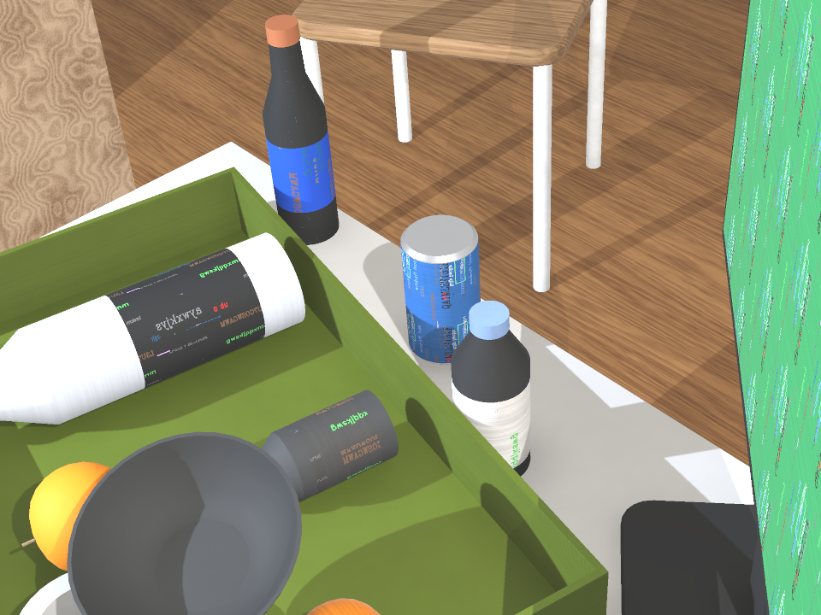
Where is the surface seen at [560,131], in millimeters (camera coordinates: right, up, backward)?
(297, 349, -2560)

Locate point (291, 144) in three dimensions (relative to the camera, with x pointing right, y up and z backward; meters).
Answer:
(-0.112, 0.154, -1.221)

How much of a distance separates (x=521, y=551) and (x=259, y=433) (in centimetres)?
25.2

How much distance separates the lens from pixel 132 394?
1.141 m

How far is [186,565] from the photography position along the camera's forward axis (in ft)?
2.999

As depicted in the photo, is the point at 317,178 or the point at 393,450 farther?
the point at 317,178

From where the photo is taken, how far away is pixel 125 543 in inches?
36.14

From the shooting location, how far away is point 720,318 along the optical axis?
210.6cm

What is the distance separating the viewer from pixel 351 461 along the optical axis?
1015 mm

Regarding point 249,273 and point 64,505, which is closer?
point 64,505

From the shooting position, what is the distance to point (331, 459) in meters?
1.006

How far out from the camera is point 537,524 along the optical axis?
0.934 metres

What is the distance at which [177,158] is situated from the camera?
2.570 m

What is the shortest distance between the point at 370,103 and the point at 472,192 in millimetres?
391

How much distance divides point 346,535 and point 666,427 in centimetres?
28.2

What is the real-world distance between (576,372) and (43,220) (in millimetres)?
850
